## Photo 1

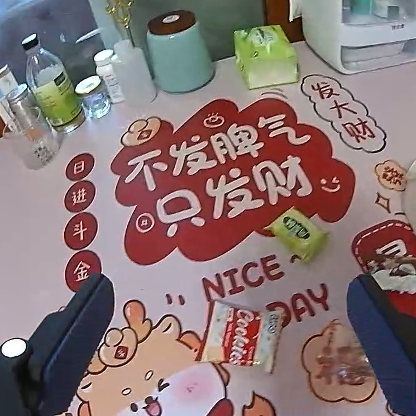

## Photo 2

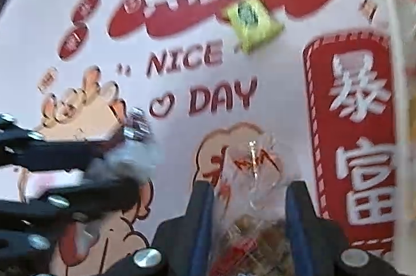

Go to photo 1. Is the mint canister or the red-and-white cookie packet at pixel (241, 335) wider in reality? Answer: mint canister
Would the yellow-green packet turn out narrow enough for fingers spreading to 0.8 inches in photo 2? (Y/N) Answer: N
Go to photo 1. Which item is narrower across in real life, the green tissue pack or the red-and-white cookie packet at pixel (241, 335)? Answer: red-and-white cookie packet
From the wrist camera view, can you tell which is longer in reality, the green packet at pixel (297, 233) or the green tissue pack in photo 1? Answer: green tissue pack
